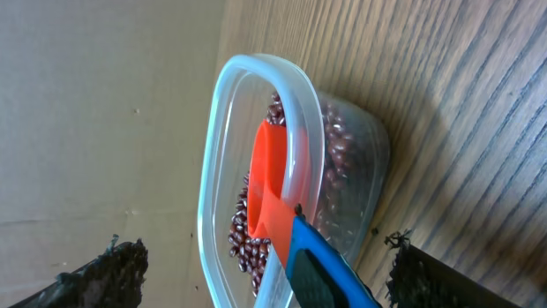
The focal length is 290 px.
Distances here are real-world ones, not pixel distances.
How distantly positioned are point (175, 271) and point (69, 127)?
0.358 metres

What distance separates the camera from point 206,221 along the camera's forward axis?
0.724 feet

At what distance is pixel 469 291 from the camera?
0.063 metres

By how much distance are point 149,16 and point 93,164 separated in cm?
24.2

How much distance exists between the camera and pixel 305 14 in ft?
0.755

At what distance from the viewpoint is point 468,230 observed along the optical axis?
4.79 inches

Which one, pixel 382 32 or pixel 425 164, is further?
pixel 382 32

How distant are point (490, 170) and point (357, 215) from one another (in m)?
0.062

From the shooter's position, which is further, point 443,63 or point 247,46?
point 247,46

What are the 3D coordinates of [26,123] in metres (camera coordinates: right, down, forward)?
(-0.340, -0.041, 0.390)

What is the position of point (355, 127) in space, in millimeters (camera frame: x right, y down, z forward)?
(40, -13, 138)

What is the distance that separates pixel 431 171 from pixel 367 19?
100mm

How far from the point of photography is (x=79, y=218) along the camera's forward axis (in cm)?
47.5

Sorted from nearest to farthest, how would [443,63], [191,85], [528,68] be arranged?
[528,68], [443,63], [191,85]

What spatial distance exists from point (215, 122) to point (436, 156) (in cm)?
13.4

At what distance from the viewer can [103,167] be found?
45.7 cm

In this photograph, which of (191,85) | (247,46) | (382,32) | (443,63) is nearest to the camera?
(443,63)

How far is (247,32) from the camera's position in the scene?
334mm

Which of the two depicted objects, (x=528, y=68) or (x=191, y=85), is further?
(x=191, y=85)

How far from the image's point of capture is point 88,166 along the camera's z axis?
1.467 ft

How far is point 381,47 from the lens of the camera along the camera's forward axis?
0.539ft

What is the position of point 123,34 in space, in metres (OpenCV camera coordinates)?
(-0.207, -0.165, 0.393)

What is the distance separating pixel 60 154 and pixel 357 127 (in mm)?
457
